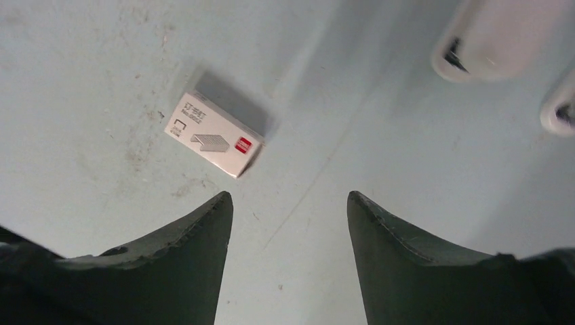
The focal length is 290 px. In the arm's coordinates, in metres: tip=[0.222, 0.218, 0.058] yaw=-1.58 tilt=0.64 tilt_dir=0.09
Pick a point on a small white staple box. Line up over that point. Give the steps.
Small white staple box: at (202, 126)
Spot straight below the gripper: (294, 170)
Gap right in the picture ≈ -0.055 m
Gap up in the picture ≈ 0.031 m
Picture right, in the arm's axes = (cos(yaw), sin(yaw)) = (cos(-1.58), sin(-1.58)) = (-0.009, -1.000)
Picture up, in the arm's axes = (-sin(yaw), cos(yaw)) = (1.000, -0.009)
Move = gap right × picture right + gap up × picture up = -0.055 × (-0.009, -1.000) + 0.031 × (1.000, -0.009) = (0.031, 0.055) m
Goal = tip + move = (0.222, 0.218) + (0.031, 0.055) = (0.253, 0.273) m
Distance to move = √(0.031² + 0.055²) = 0.063 m
Lined up before the move (within 0.02 m)? 0.063 ≥ 0.02, so no
